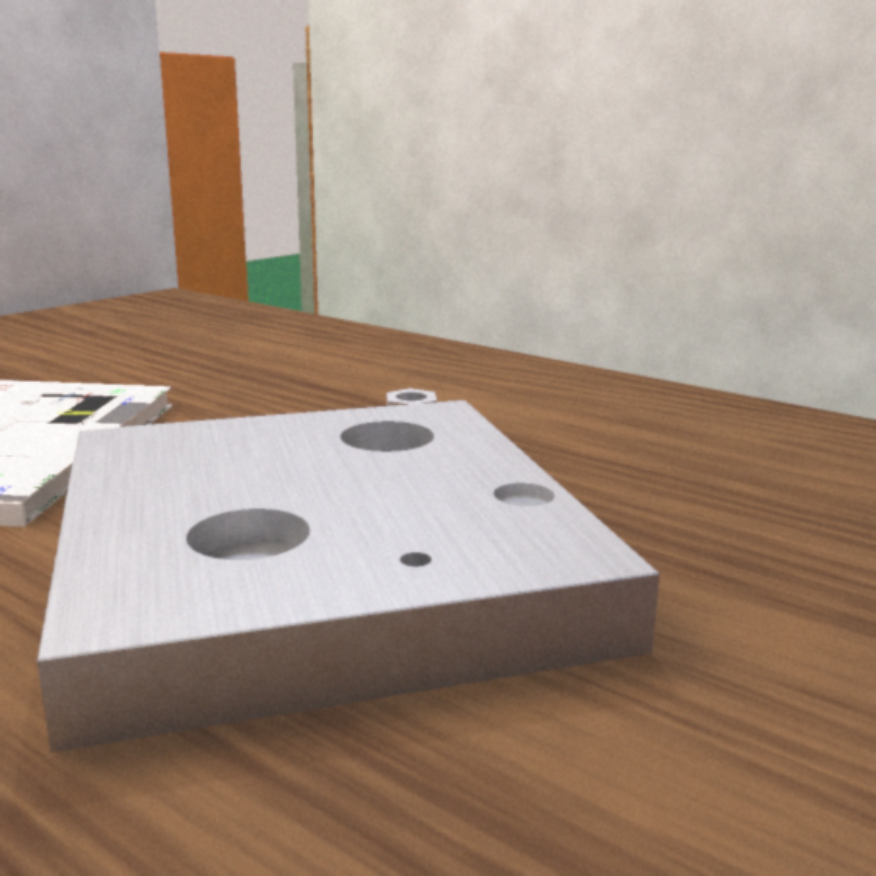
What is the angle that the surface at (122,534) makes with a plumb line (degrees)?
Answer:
90°.
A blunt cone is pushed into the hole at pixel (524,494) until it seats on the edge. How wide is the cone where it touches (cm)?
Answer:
2 cm.
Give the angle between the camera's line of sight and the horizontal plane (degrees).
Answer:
19°.
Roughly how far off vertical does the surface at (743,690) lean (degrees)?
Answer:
90°.
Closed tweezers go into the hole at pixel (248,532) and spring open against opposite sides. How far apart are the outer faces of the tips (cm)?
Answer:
4 cm.
